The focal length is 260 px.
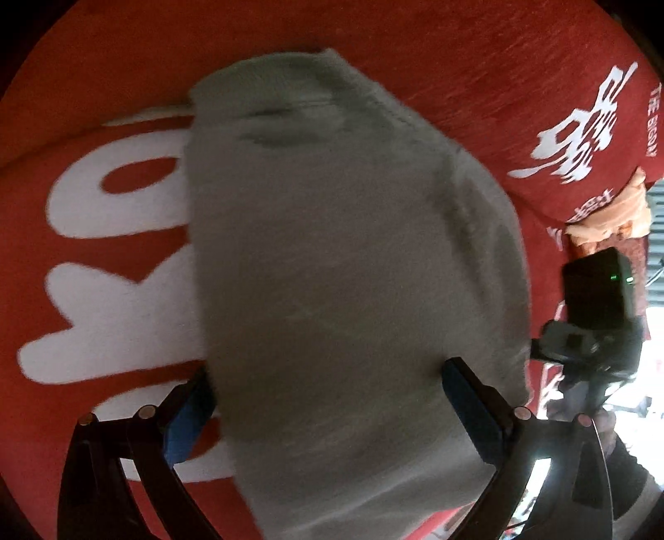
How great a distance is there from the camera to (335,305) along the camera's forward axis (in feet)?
0.38

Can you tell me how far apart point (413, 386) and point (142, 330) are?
0.14 meters

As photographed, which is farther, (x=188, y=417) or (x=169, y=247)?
(x=169, y=247)

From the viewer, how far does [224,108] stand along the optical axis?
10.7 cm

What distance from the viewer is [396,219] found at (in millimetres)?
139

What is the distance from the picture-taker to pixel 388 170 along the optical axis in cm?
14.2

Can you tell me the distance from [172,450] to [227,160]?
0.437 ft

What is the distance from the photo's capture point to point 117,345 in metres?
0.09

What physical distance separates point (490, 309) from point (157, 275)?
20.5 cm

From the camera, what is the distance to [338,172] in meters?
0.13

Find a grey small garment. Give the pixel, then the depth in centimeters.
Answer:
(332, 228), 12.4 centimeters

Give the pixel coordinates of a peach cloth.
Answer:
(609, 215)

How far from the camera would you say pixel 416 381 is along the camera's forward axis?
12.0 cm

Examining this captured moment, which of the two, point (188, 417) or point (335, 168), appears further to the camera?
point (335, 168)

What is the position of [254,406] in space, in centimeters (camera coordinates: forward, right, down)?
(9.9, -3.4, 5.5)

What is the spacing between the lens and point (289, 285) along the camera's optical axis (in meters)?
0.11

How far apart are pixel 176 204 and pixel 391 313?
124mm

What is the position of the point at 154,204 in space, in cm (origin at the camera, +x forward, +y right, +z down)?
(10.5, -9.1, -3.9)
